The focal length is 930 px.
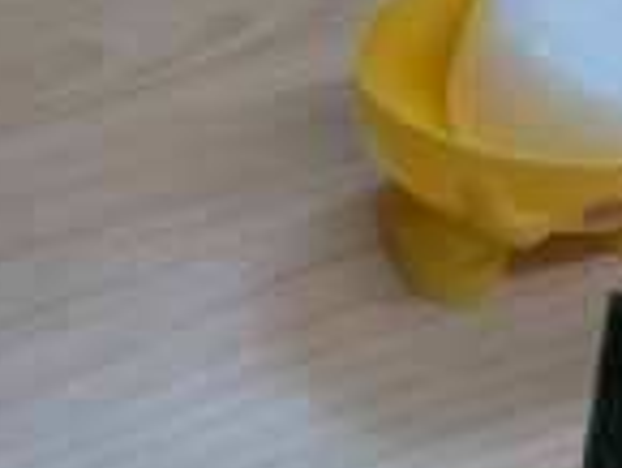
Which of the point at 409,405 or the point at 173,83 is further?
the point at 173,83

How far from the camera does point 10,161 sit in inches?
9.35

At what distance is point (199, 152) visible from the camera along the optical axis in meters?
0.255

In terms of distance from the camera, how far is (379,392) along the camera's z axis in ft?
0.714

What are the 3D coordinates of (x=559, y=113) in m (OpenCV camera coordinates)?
(0.052, -0.025, 0.209)

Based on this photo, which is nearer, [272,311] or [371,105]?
[371,105]

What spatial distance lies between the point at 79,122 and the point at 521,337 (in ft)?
0.423

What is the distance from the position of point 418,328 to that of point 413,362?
0.011 metres

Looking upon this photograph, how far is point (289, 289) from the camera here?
9.11 inches

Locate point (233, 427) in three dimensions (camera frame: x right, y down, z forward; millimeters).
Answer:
(-17, 43, 203)

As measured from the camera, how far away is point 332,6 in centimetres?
31.2

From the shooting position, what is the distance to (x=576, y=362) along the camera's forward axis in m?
0.236

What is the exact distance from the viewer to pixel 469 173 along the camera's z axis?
0.657ft

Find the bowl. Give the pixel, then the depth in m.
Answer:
(521, 182), 0.199 m

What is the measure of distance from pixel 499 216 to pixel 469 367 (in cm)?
4.1

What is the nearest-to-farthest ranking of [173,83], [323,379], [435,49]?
1. [323,379]
2. [435,49]
3. [173,83]

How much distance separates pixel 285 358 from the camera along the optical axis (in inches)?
8.58

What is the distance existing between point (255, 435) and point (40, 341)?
53mm
